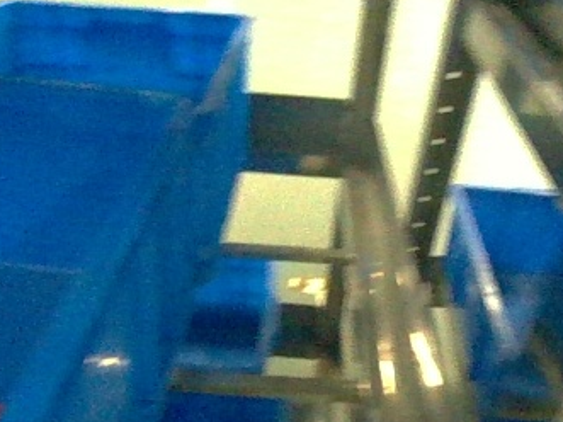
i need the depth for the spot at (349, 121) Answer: 94.3 cm.
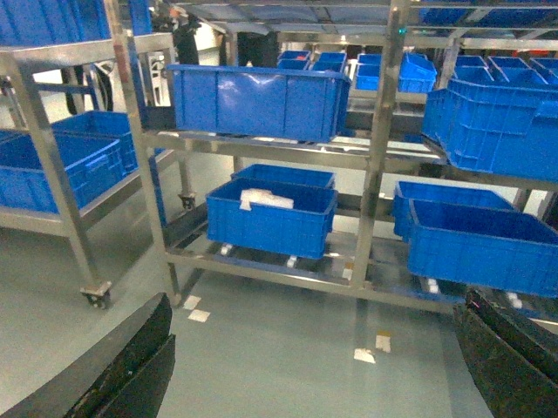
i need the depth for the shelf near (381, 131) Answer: 81.5 cm.
